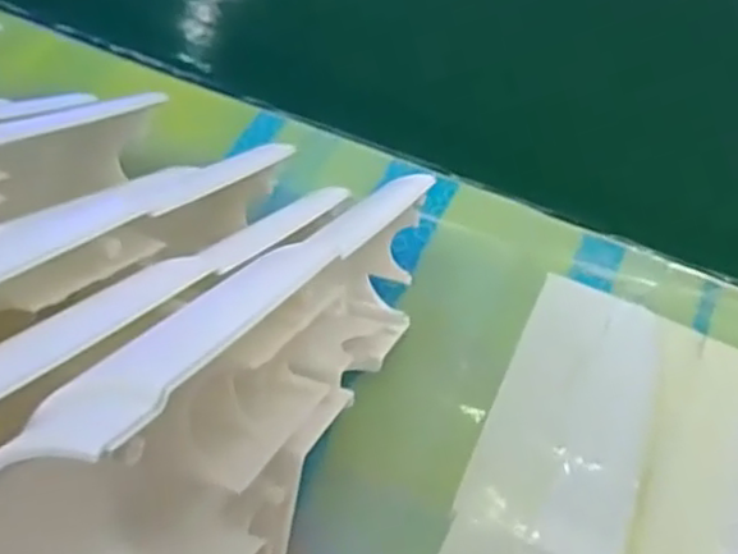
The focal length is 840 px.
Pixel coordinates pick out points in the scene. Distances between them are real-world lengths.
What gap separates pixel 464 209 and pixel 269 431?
168 millimetres

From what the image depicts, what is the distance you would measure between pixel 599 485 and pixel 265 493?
0.437 feet

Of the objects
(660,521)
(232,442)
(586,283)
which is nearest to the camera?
(232,442)

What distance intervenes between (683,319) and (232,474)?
20.7 centimetres

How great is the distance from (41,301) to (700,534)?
231 mm

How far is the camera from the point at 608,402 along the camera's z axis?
31.5cm

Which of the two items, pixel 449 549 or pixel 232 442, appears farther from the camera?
pixel 449 549

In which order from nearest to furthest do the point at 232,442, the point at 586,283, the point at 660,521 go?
the point at 232,442, the point at 660,521, the point at 586,283

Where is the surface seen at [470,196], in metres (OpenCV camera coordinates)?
(0.046, -0.036, 0.371)

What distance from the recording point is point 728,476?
0.302m

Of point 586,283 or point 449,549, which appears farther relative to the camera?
point 586,283

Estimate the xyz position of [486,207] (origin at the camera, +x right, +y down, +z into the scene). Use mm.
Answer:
(53, -30, 366)

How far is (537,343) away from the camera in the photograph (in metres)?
0.328

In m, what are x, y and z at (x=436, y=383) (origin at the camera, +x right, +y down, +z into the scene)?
(0.027, 0.041, 0.326)

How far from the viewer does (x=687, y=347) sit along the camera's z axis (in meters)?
0.325

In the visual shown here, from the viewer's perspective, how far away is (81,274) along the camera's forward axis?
0.224 metres

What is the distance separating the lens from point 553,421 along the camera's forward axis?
313 mm

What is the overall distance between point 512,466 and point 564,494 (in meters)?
0.021

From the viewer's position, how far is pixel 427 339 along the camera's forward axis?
331mm

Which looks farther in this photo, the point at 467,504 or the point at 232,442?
the point at 467,504

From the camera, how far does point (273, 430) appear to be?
23.0cm

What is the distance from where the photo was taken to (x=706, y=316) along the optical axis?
0.334m

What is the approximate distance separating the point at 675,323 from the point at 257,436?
190mm
